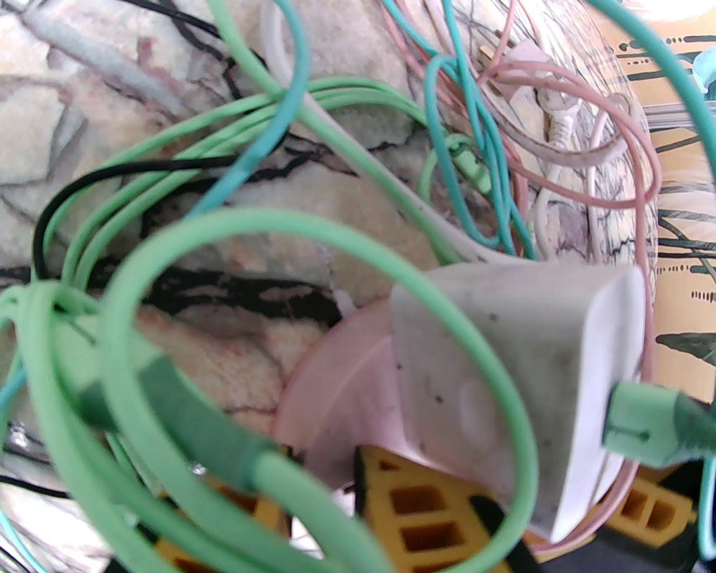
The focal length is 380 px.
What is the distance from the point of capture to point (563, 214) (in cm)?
19.8

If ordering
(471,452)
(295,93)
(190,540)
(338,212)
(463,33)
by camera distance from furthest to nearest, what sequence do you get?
(463,33)
(338,212)
(295,93)
(471,452)
(190,540)

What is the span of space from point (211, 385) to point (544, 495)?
3.52 inches

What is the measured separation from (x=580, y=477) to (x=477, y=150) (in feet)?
0.44

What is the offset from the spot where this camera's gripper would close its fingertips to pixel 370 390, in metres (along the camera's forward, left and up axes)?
(0.003, -0.017, 0.016)

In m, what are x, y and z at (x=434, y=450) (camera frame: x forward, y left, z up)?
(0.082, -0.027, -0.043)

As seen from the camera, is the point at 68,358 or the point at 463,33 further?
the point at 463,33

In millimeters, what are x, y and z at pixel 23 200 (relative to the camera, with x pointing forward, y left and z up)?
(71, 80, 20)

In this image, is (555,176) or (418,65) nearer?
(418,65)

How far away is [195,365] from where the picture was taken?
0.10 meters

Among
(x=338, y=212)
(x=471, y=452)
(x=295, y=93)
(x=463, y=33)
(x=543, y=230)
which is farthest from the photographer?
(x=543, y=230)

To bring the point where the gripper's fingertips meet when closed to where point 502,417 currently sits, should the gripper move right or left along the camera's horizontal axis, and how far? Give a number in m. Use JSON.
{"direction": "right", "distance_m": 0.035}

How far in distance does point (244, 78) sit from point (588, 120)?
29.0 centimetres

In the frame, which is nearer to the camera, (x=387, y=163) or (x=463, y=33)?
(x=387, y=163)

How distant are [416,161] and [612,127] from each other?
1.075 feet

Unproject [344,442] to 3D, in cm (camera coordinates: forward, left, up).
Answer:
(9.2, -0.5, -4.4)

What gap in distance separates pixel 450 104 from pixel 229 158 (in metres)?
0.10

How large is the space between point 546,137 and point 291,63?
0.17 metres

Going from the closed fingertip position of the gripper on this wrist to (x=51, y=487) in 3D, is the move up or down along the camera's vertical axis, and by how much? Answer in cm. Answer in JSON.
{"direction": "down", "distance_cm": 1.9}

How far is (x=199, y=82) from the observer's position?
9.3 cm

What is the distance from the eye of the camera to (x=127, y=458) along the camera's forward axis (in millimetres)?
86

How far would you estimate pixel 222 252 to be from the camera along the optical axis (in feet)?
0.33

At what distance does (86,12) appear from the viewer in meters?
0.07

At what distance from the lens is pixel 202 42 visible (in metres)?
0.09

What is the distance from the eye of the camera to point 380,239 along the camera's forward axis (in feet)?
0.41

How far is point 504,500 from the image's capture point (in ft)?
0.19

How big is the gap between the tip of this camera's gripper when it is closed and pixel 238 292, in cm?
4.7
